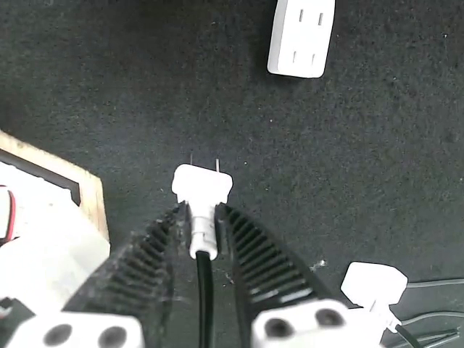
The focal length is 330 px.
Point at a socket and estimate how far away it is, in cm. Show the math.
Location: (301, 35)
Edge pixels: (272, 32), (329, 41)
Size in the image = sqrt((329 - 272)^2 + (41 - 32)^2) = 58 px
Physical size: about 3.3 cm
Distance from the camera = focal length * physical size / size in the image = 330 * 3.3 / 58 = 18.8 cm
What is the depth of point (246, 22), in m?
0.19
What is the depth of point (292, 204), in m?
0.24
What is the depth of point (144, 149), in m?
0.20
